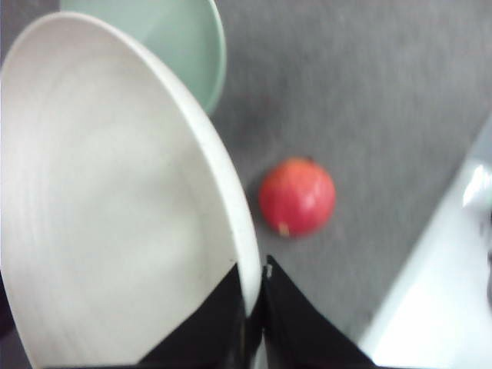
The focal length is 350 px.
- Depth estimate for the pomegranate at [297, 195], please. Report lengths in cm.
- 34.2 centimeters.
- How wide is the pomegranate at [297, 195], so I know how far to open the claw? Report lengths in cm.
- 8.1 centimeters.
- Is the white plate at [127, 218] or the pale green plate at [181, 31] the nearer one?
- The white plate.
